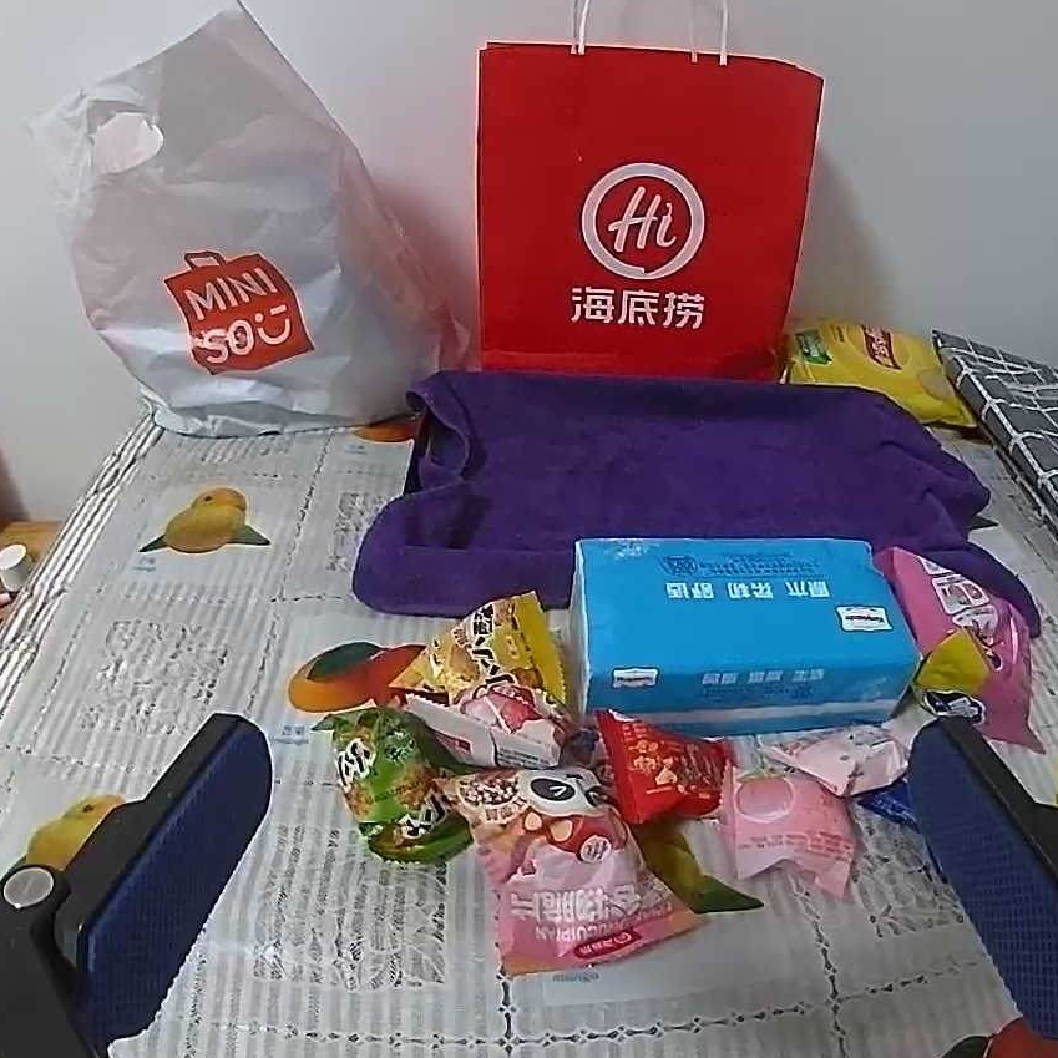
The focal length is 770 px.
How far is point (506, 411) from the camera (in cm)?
54.9
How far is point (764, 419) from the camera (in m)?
0.57
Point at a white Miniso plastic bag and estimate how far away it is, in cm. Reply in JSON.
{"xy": [247, 276], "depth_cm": 45.3}
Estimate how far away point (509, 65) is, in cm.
42.8
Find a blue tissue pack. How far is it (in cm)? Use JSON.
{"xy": [698, 636], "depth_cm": 32.3}
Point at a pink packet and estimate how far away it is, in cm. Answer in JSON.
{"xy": [774, 815], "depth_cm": 28.2}
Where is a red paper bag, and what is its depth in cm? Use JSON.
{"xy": [642, 180], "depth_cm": 48.0}
